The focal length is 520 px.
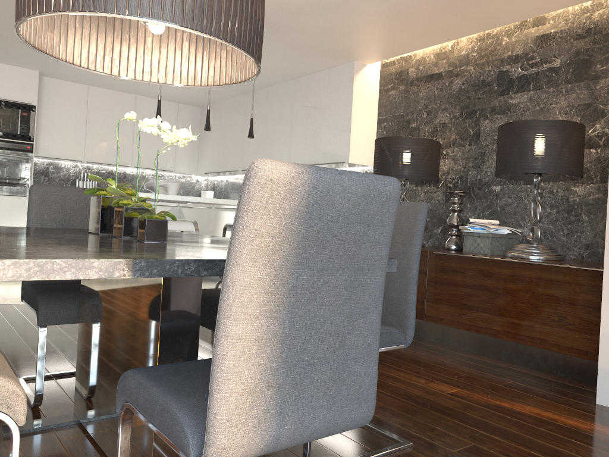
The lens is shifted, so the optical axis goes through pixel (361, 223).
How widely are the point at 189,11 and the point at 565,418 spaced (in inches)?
91.6

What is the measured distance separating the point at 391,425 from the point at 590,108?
2764 millimetres

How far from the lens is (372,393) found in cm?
116

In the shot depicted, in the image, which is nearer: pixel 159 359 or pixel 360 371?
pixel 360 371

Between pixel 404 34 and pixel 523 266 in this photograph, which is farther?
pixel 404 34

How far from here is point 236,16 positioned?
1.70 m

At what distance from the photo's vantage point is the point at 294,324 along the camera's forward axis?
1001 millimetres

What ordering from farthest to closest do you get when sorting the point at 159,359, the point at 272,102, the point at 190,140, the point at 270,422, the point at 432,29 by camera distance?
the point at 272,102
the point at 432,29
the point at 190,140
the point at 159,359
the point at 270,422

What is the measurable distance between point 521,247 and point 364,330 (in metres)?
2.75

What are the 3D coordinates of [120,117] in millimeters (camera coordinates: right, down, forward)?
(-3369, -1475, 7298)

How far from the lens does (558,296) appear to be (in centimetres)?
318

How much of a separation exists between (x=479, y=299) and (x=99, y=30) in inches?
110

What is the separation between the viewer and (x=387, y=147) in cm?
449

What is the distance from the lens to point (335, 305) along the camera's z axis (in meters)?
1.06

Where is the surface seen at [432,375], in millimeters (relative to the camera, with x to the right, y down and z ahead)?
(413, 889, 3064)

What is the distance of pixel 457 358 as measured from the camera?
3.49 metres

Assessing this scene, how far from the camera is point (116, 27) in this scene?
5.29 ft

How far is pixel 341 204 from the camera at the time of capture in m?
1.02

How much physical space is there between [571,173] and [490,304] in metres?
1.03

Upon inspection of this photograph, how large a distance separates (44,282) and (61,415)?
72cm

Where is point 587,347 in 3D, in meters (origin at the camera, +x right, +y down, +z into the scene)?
(1.31, 0.72, 3.03)

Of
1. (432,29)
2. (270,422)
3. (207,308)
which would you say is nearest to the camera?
(270,422)

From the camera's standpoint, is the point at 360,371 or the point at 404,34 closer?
the point at 360,371
